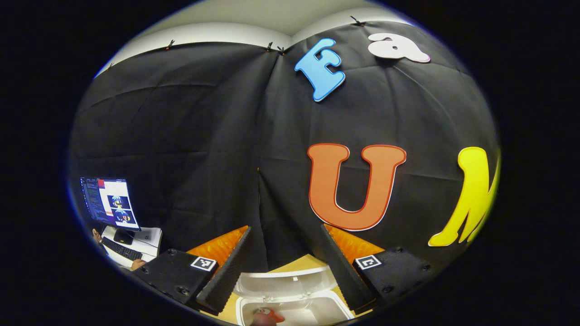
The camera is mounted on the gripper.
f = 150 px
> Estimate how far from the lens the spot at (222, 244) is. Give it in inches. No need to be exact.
4 inches or so.
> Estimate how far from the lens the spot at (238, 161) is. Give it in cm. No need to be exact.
The spot at (238, 161) sits about 61 centimetres away.
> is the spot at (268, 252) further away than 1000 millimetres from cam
no
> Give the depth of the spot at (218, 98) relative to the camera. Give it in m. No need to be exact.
That's 0.53 metres.
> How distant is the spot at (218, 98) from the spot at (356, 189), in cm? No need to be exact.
68 centimetres or so.
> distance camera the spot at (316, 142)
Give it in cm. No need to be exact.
Its depth is about 48 centimetres.
